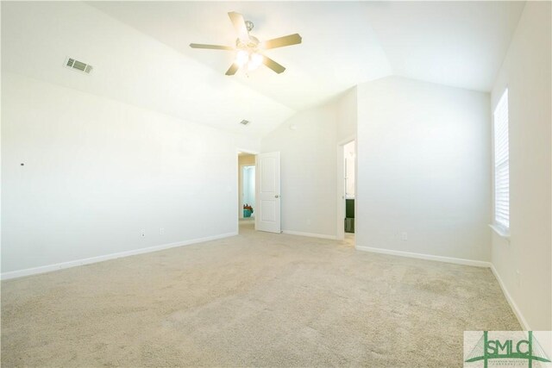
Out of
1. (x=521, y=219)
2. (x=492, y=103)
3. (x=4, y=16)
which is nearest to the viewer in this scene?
(x=521, y=219)

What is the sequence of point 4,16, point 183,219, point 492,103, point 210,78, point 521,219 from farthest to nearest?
point 183,219 → point 210,78 → point 492,103 → point 4,16 → point 521,219

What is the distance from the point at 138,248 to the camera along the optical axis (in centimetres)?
457

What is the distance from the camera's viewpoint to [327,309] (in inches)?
94.7

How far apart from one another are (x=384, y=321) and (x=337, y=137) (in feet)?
13.9

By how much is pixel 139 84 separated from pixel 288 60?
93.6 inches

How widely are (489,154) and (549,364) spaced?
3026mm

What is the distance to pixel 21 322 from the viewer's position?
2.19 m

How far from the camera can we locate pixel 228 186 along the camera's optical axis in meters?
6.28

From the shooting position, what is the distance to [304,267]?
373 cm

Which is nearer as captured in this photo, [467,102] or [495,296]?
[495,296]

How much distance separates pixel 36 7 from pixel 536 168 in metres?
4.67

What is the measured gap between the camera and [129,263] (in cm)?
397

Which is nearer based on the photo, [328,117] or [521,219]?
[521,219]

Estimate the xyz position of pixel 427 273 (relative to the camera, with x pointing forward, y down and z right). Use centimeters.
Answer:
(347, 120, 202)

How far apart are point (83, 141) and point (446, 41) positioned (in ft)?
16.2

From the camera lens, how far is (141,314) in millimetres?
2324

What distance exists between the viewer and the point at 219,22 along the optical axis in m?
3.04

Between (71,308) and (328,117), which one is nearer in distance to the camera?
(71,308)

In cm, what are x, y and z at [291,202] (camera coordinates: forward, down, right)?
(657, 46, 40)

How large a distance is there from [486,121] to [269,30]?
10.9 ft

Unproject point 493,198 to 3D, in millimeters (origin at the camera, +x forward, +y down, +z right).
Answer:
(3605, 204, 3024)

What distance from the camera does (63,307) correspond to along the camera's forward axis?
2492 millimetres
